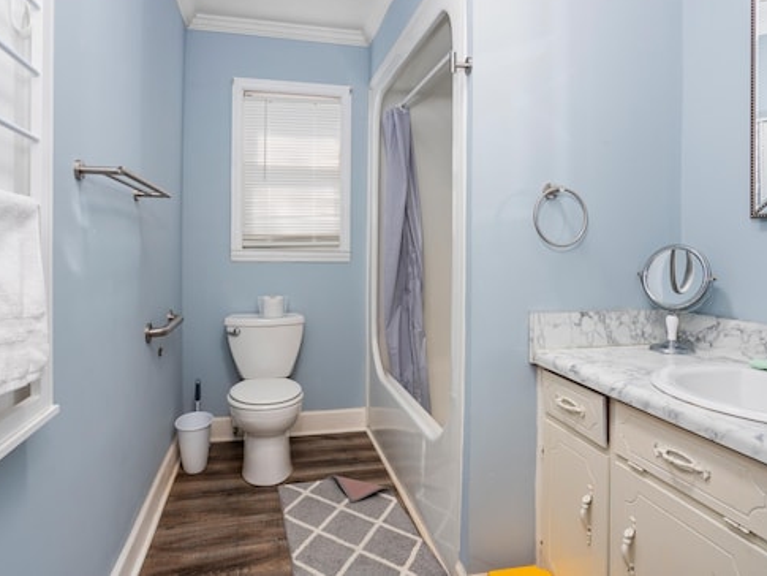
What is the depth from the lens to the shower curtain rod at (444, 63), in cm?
152.2
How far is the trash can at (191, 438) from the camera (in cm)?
234.4
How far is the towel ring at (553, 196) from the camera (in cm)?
152.4
